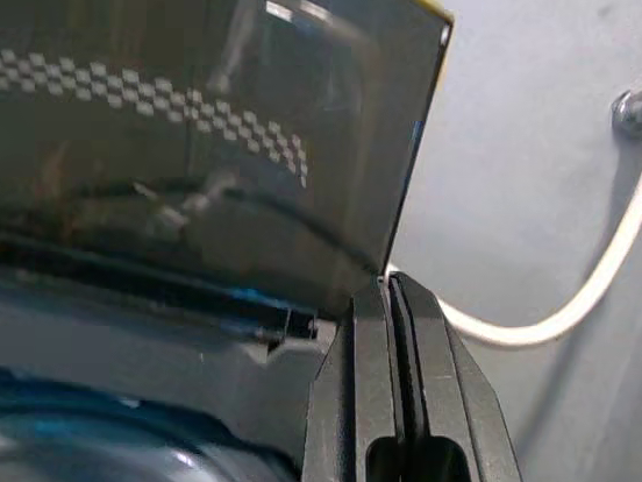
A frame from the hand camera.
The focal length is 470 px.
I want to know how far the surface at <450, 337> is from the camera. Use metres. Number only.
0.083
Find the distance between the surface at <543, 155> and the camera. Use metres. Number only.
0.521
Need the closer of the surface at <289, 297> and the surface at <620, 359> to the camera.
surface at <289, 297>
The surface at <261, 303> is further than the surface at <461, 440> by how much (metres)? Number only.
0.281
Could you check if the surface at <144, 344> is closer to the camera than 0.75 meters? (yes/no)
Yes.
